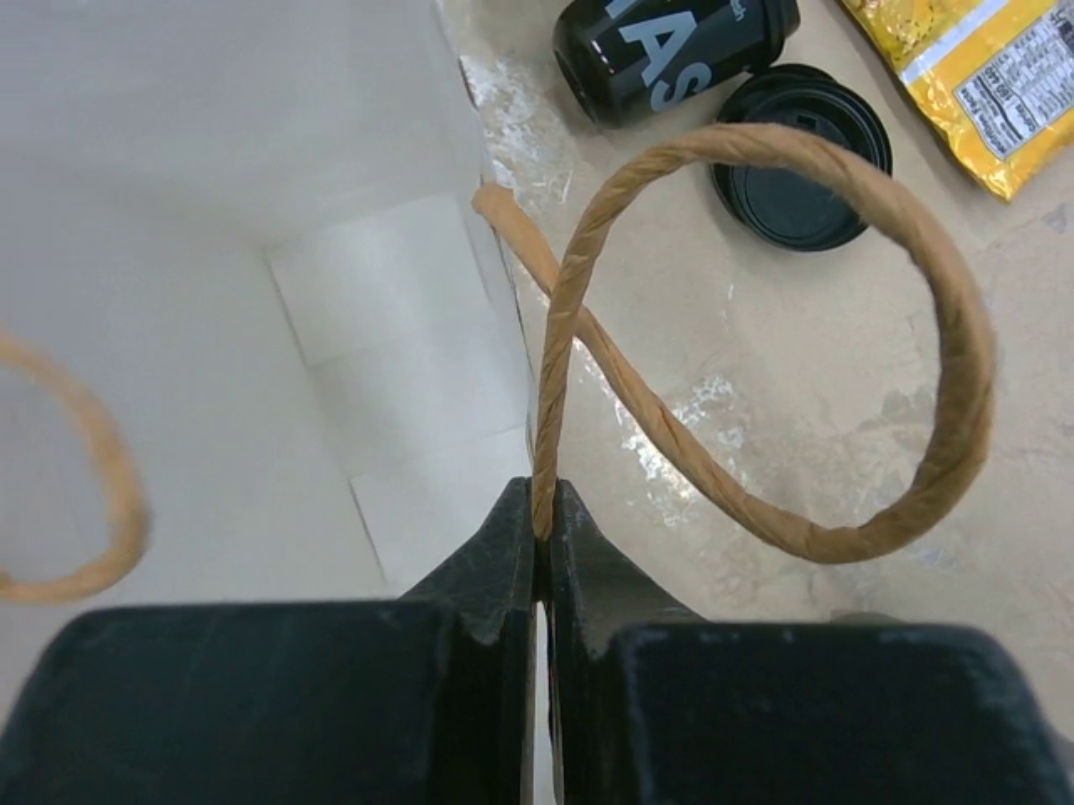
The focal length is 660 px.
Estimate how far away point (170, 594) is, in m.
0.38
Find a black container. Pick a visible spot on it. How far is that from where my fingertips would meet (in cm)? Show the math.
Where the fingertips would meet: at (544, 492), depth ~ 14.9 cm
Black container: at (635, 57), depth ~ 31.2 cm
Ahead = object depth - fingertip depth = 31.2 - 14.9 = 16.3 cm
Right of the fingertips ~ 4.2 cm
Down from the fingertips ~ -18.7 cm
Total distance = sqrt(ahead**2 + right**2 + down**2) = sqrt(16.3**2 + 4.2**2 + (-18.7)**2) = 25.2 cm
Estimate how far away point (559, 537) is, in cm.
10.6
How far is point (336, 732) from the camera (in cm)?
3.0
